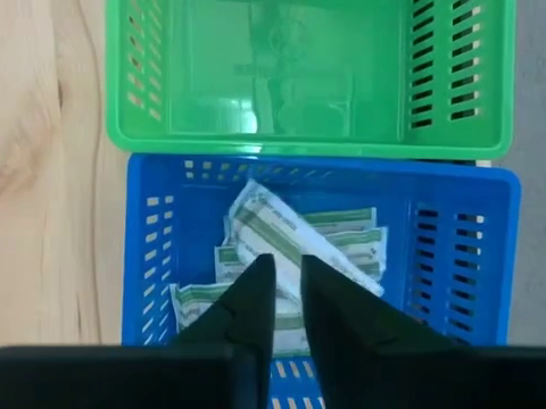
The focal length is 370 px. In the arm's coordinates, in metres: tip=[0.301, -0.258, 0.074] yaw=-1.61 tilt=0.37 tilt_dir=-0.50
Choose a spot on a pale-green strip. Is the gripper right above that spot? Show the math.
Pale-green strip: at (281, 232)
Going straight down, the gripper lands at: (252, 241)
Gap right in the image ≈ 0.015 m
Gap up in the image ≈ 0.005 m
Image right, in the arm's axes = (cos(yaw), sin(yaw)) = (cos(-1.61), sin(-1.61)) = (-0.039, -0.999)
Image up, in the arm's axes = (-sin(yaw), cos(yaw)) = (0.999, -0.039)
Move = gap right * image right + gap up * image up = 0.015 * (-0.039, -0.999) + 0.005 * (0.999, -0.039) = (0.004, -0.015) m
Goal = tip + move = (0.301, -0.258) + (0.004, -0.015) = (0.305, -0.273) m
Distance to move = sqrt(0.004^2 + (-0.015)^2) = 0.016 m
Lined up (within 0.02 m)? 0.016 < 0.02, so yes
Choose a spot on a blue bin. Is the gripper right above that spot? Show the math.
Blue bin: at (457, 228)
Going straight down, the gripper lands at: (252, 241)
Gap right in the image ≈ 0.093 m
Gap up in the image ≈ 0.007 m
Image right, in the arm's axes = (cos(yaw), sin(yaw)) = (cos(-1.61), sin(-1.61)) = (-0.039, -0.999)
Image up, in the arm's axes = (-sin(yaw), cos(yaw)) = (0.999, -0.039)
Move = gap right * image right + gap up * image up = 0.093 * (-0.039, -0.999) + 0.007 * (0.999, -0.039) = (0.003, -0.093) m
Goal = tip + move = (0.301, -0.258) + (0.003, -0.093) = (0.304, -0.351) m
Distance to move = sqrt(0.003^2 + (-0.093)^2) = 0.093 m
Lined up (within 0.02 m)? 0.093 >= 0.02, so no
